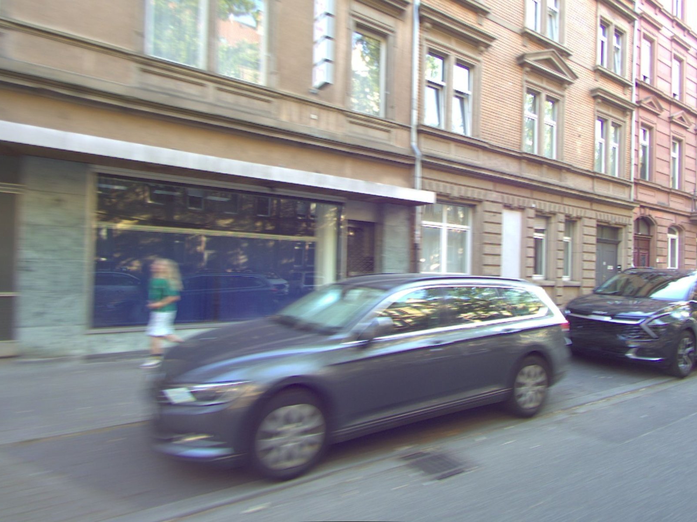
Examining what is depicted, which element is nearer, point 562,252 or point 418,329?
point 418,329

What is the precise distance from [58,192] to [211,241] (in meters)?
2.65

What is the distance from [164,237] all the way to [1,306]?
8.64 ft

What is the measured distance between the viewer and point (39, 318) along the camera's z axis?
6638mm

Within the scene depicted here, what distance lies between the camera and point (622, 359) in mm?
7185

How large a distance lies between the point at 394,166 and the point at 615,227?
11.0 meters

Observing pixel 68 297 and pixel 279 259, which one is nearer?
pixel 68 297

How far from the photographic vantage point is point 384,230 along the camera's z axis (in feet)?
33.6

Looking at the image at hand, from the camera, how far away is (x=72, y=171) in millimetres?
6875

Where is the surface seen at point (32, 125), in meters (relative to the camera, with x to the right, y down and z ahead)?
(-4.33, -1.80, 5.97)

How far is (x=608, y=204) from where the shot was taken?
51.1 feet

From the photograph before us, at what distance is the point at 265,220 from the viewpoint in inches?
604

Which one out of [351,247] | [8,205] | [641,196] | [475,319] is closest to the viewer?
[475,319]

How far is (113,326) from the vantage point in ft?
24.8

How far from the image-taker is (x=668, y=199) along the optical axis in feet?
61.0

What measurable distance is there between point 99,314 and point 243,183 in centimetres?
340

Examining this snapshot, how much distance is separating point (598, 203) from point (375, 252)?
9.69 meters

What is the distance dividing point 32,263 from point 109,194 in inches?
219

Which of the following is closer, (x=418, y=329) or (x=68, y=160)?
(x=418, y=329)

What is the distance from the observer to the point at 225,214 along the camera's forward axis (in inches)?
501

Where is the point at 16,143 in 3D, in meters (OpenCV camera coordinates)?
(-4.69, -1.59, 6.15)

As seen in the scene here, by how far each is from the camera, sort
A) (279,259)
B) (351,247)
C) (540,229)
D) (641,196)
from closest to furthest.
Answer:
(279,259)
(351,247)
(540,229)
(641,196)

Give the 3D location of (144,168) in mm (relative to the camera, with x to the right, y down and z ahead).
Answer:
(-3480, -1518, 7390)
